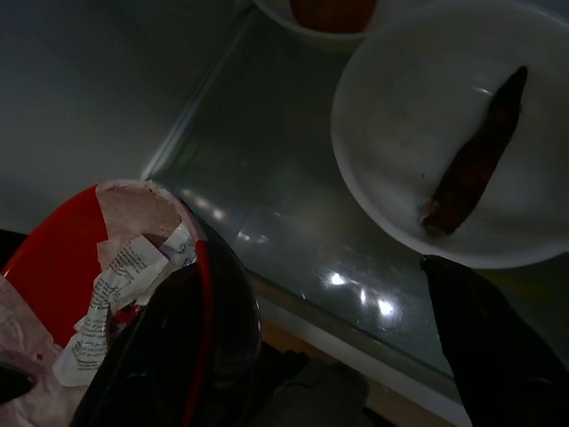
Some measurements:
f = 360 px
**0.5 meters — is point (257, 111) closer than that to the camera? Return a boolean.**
true

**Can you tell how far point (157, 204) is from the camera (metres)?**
0.141 meters.

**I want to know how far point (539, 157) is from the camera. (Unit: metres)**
0.217 meters, roughly.

